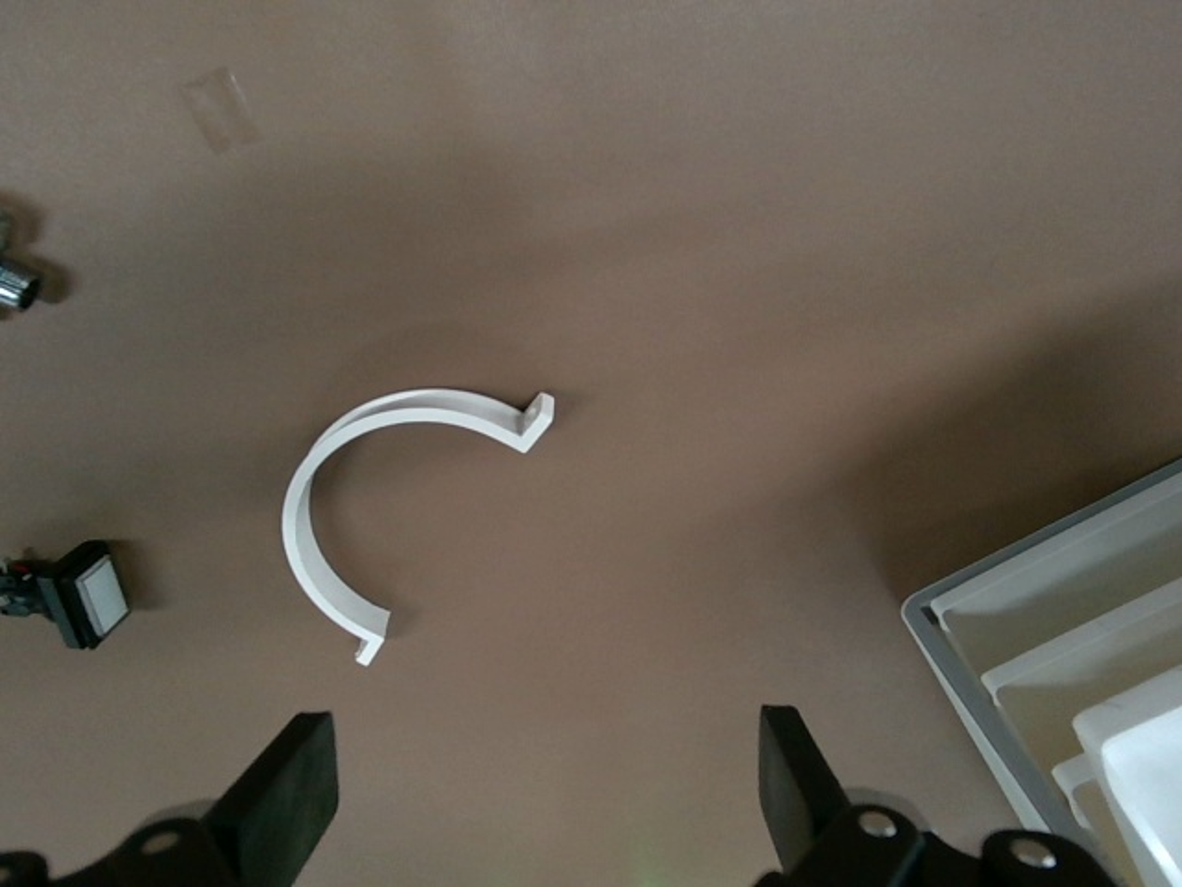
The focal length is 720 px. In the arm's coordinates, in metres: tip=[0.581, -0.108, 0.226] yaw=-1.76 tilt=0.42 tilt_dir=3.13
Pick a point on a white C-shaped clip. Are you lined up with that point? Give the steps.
White C-shaped clip: pixel (298, 529)
Spot straight below the gripper: (538, 358)
Offset right in the picture ≈ -0.133 m
Offset up in the picture ≈ -0.085 m
Picture right, in the arm's axes = (cos(yaw), sin(yaw)) = (cos(-1.76), sin(-1.76)) = (-0.188, -0.982)
Picture up, in the arm's axes = (-sin(yaw), cos(yaw)) = (0.982, -0.188)
Move = offset right × picture right + offset up × picture up = -0.133 × (-0.188, -0.982) + (-0.085) × (0.982, -0.188) = (-0.058, 0.147) m
New position = tip + move = (0.581, -0.108) + (-0.058, 0.147) = (0.523, 0.039) m
Distance to move = √((-0.058)² + 0.147²) = 0.158 m
Lined up (within 0.02 m)? 0.158 ≥ 0.02, so no
